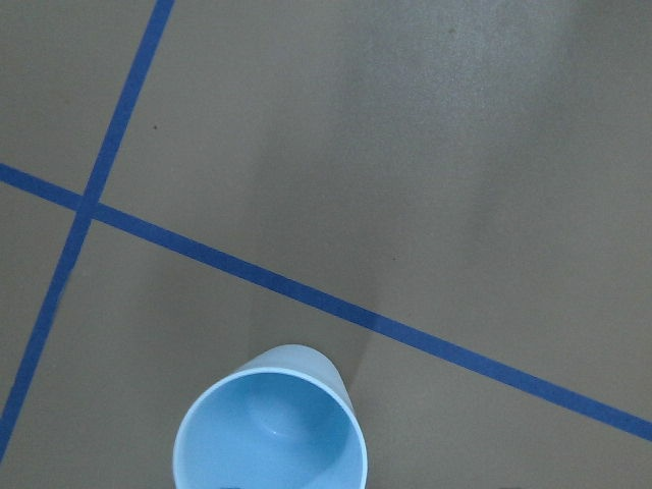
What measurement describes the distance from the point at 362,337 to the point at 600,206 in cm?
14.9

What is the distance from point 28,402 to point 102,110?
177 mm

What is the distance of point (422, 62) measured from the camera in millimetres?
257

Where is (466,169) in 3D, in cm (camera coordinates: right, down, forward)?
(7.7, -4.0, 25.8)

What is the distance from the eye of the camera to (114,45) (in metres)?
0.27

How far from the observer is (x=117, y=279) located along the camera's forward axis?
27.1 cm

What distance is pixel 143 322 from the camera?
10.66 inches

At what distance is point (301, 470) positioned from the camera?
0.24 metres

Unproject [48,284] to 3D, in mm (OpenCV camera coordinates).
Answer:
(-162, 24, 273)

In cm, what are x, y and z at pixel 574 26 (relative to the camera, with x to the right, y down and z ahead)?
(13.3, -11.6, 25.2)

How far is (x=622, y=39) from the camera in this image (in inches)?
9.88

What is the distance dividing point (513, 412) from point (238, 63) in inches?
9.76

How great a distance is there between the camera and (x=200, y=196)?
0.27 meters

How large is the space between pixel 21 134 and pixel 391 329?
24.0 centimetres

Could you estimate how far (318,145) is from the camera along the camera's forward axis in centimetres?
26.2

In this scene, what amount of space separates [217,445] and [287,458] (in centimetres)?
4.5

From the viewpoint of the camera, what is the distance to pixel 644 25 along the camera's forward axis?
0.820 feet

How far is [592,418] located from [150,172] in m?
0.28
